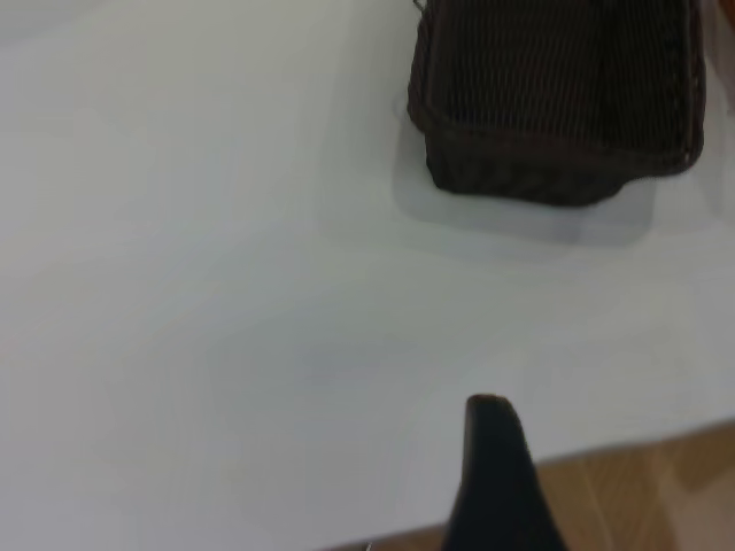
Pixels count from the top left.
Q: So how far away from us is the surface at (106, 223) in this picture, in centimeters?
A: Somewhere near 56.5 centimeters.
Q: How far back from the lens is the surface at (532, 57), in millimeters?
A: I'd say 621 millimeters.
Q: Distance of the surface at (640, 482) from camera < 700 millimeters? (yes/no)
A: No
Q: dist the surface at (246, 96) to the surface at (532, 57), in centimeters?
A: That's roughly 25.3 centimeters.
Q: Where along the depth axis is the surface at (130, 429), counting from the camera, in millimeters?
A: 489 millimeters, roughly.
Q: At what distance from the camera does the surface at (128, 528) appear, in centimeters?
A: Roughly 46.0 centimeters from the viewpoint.
